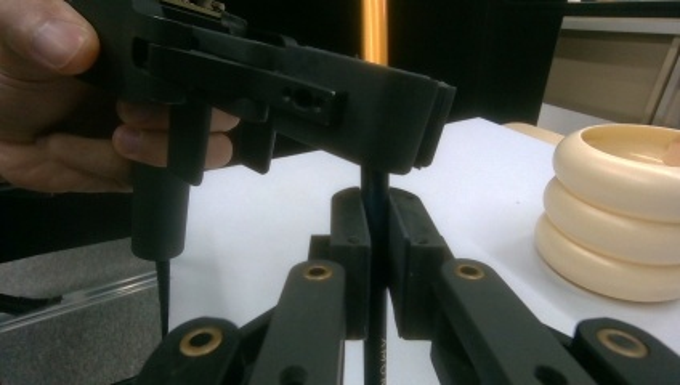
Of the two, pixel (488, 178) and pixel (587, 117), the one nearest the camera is pixel (488, 178).
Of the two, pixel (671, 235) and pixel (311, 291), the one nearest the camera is pixel (311, 291).
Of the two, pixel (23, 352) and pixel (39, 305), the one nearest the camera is pixel (23, 352).
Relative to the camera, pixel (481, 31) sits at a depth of 94.6 cm.
